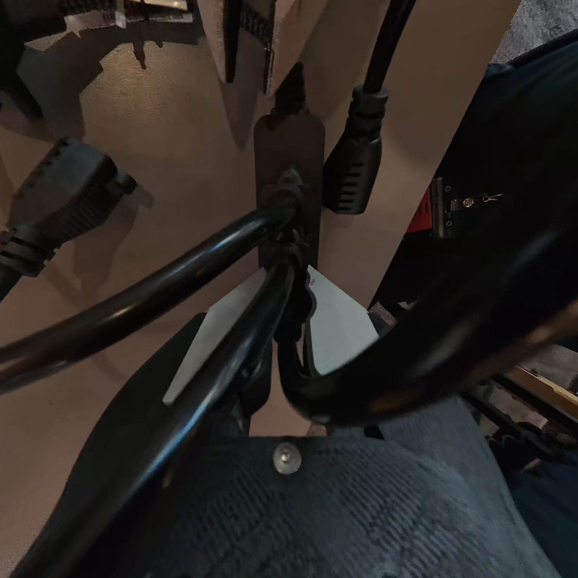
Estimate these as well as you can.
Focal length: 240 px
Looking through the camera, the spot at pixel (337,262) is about 0.198 m away.
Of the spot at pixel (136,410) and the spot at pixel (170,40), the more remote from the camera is the spot at pixel (170,40).
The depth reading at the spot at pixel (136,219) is 0.146 m.
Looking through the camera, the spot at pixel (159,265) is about 0.159 m away.
